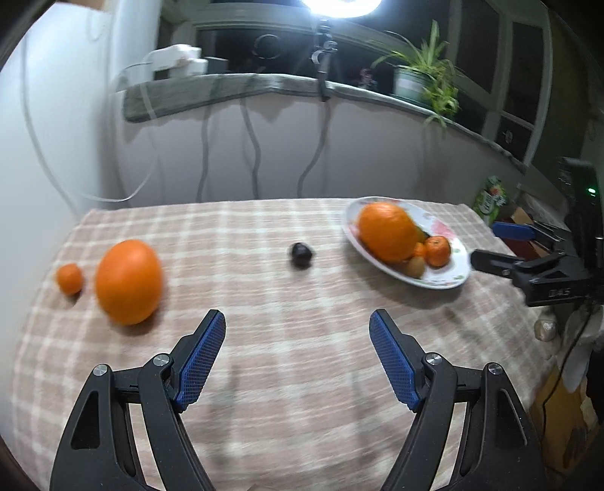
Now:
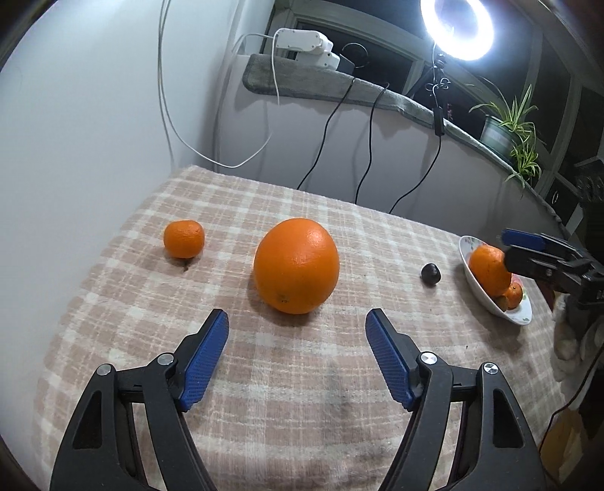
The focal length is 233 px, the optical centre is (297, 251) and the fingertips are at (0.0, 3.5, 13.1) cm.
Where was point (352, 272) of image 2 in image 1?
[199, 274]
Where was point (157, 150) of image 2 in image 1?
[54, 205]
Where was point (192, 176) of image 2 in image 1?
[88, 220]
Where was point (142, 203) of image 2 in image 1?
[54, 256]
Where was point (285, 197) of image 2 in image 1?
[157, 216]
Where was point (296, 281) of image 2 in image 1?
[113, 298]
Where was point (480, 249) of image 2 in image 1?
[368, 210]
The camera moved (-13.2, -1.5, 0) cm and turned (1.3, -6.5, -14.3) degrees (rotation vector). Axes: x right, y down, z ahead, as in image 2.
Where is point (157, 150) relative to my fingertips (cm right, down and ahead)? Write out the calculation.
Same point in image 1: (54, 205)
Lens distortion: too large to triangulate
Depth by eye ≈ 23.6 cm
Right of the camera ≈ -17.7 cm
Down from the camera ≈ -12.7 cm
From the fingertips = (right, down, depth) − fingertips = (-17.7, -12.7, 23.6) − (0.0, 3.5, 13.1) = (-17.7, -16.2, 10.5) cm
Would the fingertips close on that exact spot? no
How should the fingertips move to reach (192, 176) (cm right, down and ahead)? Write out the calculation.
Same point in image 1: (88, 220)
Lens distortion: too large to triangulate
Depth by eye ≈ 28.8 cm
Right of the camera ≈ -14.6 cm
Down from the camera ≈ -10.4 cm
From the fingertips = (right, down, depth) − fingertips = (-14.6, -10.4, 28.8) − (0.0, 3.5, 13.1) = (-14.6, -13.9, 15.7) cm
Would the fingertips close on that exact spot? no
